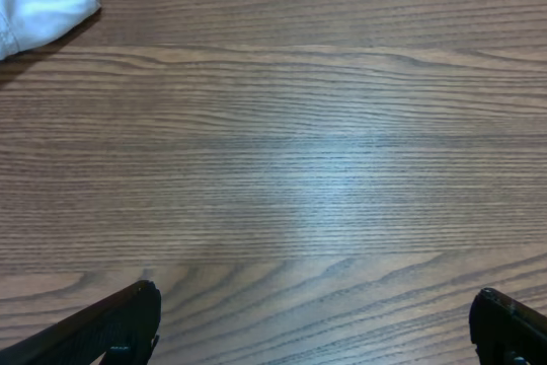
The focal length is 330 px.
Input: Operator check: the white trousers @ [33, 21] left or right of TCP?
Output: left
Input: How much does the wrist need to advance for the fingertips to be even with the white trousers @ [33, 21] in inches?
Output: 6.4 inches
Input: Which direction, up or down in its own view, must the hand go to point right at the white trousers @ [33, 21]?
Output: up
